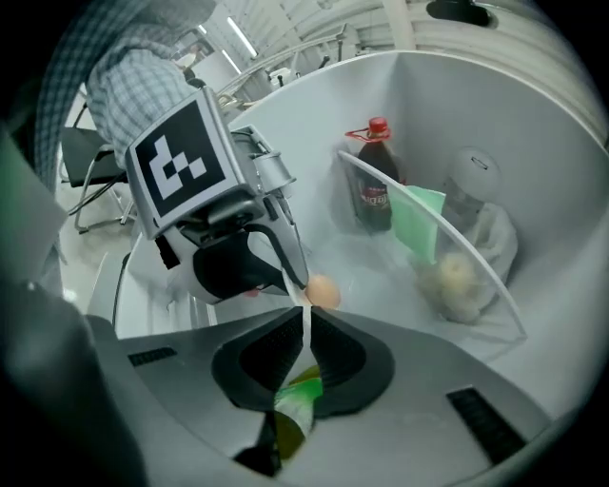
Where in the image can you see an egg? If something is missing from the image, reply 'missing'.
(324, 293)
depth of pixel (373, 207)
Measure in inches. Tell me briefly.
The depth at pixel (373, 207) is 12.4 inches.
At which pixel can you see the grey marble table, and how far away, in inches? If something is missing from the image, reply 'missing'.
missing
